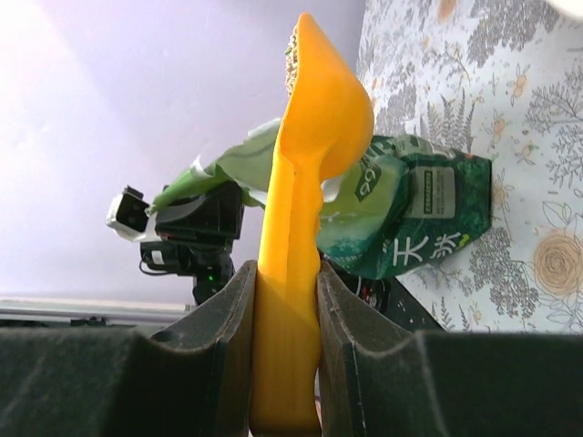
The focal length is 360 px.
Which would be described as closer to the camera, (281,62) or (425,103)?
(425,103)

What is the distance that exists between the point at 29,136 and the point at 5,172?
0.336 ft

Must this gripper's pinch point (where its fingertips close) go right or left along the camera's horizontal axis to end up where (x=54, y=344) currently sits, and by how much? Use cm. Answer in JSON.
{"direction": "left", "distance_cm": 2.1}

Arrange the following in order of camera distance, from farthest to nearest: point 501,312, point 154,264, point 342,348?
1. point 154,264
2. point 501,312
3. point 342,348

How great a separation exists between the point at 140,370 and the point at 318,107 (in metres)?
0.14

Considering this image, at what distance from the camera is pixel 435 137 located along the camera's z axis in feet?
1.32

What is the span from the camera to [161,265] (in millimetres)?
513

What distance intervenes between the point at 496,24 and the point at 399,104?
0.20 m

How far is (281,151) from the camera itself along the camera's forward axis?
156 millimetres

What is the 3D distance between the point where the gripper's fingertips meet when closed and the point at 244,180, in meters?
0.15

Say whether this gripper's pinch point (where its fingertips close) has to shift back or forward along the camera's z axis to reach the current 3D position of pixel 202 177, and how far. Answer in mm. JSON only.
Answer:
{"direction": "forward", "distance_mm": 148}

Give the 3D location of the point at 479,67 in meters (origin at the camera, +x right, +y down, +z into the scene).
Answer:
(0.176, -0.145, 0.333)

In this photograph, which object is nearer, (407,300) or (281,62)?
(407,300)

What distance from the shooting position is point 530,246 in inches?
10.03

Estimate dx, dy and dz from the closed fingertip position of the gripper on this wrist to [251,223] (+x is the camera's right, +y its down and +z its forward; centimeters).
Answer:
(-9.6, -1.7, 72.7)

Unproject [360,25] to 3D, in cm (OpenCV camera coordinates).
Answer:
(15.3, -43.8, 79.2)

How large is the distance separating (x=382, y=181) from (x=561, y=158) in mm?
119

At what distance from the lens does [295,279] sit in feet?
0.40

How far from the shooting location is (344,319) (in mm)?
86

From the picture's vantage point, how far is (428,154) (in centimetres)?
31.5

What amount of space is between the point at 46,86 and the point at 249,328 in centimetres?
89.6

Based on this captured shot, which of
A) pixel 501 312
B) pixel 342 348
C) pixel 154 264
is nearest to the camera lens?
pixel 342 348

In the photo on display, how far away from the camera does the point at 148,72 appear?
0.77 meters

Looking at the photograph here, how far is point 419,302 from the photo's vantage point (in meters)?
0.41

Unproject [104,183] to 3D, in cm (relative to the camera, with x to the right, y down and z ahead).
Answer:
(-43.2, -9.0, 82.0)

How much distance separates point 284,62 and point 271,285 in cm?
72.6

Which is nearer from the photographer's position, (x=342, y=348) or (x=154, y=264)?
(x=342, y=348)
